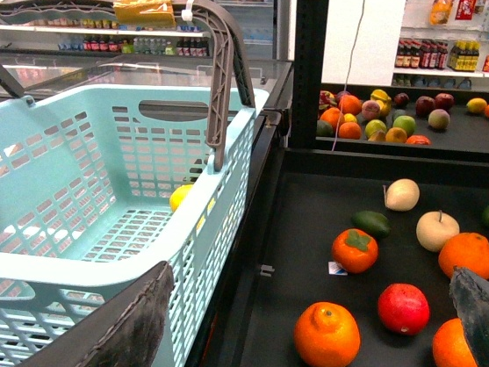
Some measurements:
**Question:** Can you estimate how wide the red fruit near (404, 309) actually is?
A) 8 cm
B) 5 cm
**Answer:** A) 8 cm

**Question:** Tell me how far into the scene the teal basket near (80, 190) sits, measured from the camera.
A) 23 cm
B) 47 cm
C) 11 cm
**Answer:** B) 47 cm

